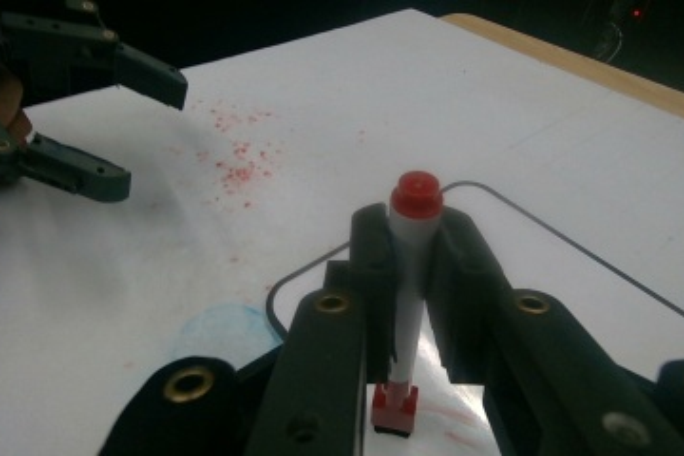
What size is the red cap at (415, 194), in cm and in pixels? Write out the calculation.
Real span ≈ 1.1 cm
Edges: (392, 194), (441, 194)
Span in the image = 441 − 392 = 49 px
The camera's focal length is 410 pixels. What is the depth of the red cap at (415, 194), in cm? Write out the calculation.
Distance = focal length × real span ÷ span in the image = 410 × 1.1 ÷ 49 = 9.2 cm
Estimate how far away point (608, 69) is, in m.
0.450
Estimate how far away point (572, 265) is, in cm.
22.5
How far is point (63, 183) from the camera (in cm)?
17.9
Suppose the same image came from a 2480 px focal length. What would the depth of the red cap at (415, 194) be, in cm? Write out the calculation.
Distance = focal length × real span ÷ span in the image = 2480 × 1.1 ÷ 49 = 55.7 cm
